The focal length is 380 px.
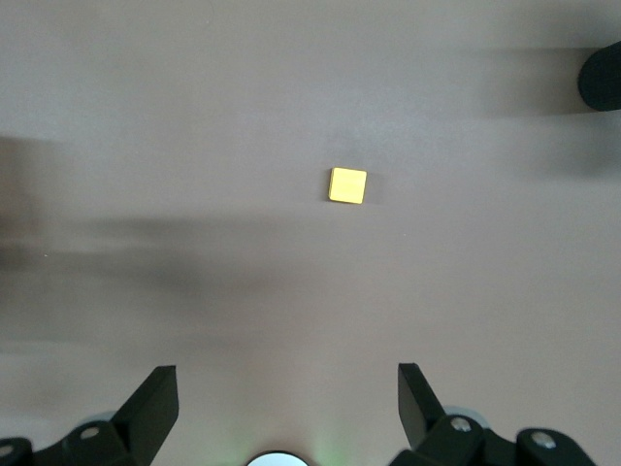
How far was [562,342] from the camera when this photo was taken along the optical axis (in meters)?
0.669

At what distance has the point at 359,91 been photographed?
590mm

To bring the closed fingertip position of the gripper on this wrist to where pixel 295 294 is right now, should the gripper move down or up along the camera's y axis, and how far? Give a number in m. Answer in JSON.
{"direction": "down", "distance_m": 0.045}

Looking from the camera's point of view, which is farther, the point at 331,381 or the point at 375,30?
the point at 331,381

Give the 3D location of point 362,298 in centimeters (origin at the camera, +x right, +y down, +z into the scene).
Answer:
(8.6, 11.1, 65.4)

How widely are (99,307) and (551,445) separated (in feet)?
2.357

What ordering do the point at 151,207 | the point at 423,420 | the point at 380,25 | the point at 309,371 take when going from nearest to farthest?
the point at 423,420
the point at 380,25
the point at 151,207
the point at 309,371

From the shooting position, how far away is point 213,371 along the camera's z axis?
2.234ft

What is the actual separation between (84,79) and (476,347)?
796mm

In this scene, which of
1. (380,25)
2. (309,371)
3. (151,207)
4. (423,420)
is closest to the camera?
(423,420)

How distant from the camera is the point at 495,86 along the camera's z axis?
0.587m

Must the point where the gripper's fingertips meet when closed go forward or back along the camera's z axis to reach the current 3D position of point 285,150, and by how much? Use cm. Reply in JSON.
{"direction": "forward", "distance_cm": 44.3}

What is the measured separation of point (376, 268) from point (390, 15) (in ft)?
1.312

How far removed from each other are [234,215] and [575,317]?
24.62 inches

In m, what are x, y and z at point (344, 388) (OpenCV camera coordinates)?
(0.059, 0.283, 0.688)

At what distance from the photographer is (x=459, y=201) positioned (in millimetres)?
622

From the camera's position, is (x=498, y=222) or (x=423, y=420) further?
(x=498, y=222)

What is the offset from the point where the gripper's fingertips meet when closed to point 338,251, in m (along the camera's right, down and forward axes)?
(0.053, -0.030, 0.475)

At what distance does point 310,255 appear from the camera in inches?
25.19

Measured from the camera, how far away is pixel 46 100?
1.938 ft

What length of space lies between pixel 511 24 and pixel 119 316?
80.3cm

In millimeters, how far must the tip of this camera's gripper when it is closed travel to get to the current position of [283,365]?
546

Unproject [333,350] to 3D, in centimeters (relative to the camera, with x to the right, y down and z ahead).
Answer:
(3.6, 20.9, 67.3)

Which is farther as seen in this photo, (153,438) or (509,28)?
(509,28)

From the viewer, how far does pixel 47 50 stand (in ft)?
1.892

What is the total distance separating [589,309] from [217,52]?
0.762m

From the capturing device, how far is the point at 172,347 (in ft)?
2.206
